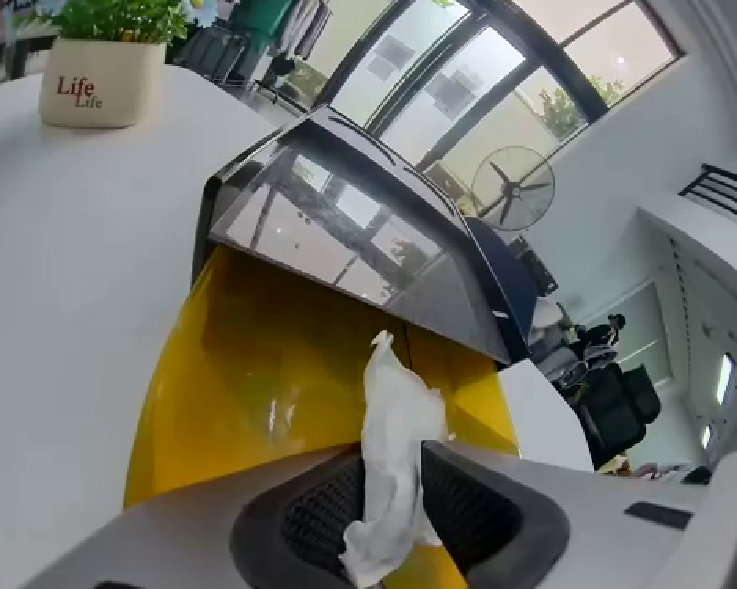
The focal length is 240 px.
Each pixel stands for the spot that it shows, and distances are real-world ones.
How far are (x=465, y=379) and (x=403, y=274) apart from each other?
101mm

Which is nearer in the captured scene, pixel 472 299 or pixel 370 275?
pixel 370 275

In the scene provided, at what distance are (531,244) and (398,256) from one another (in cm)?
328.5

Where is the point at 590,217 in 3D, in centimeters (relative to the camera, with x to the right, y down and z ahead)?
(266.9, -105.9, 216.9)

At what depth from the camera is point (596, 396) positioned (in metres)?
0.790

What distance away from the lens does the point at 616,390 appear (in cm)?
75.0

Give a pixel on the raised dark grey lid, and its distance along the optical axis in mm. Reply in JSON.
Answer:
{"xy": [341, 239], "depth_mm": 115}

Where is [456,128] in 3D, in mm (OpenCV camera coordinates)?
(967, -2002, 2433)

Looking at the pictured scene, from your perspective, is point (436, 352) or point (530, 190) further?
point (530, 190)

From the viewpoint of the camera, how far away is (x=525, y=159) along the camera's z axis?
1.656 metres

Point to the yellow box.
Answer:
(250, 382)

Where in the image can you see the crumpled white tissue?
(398,435)

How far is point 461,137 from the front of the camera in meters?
2.475

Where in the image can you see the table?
[11,270]

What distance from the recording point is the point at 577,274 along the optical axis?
100.65 inches

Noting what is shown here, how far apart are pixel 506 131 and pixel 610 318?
311.0 cm

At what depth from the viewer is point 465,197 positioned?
243.7 cm

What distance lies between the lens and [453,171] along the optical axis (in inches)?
107.11

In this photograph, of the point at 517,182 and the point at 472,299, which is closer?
the point at 472,299

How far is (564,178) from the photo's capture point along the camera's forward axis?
2105mm

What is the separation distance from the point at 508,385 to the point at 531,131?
327.1 cm
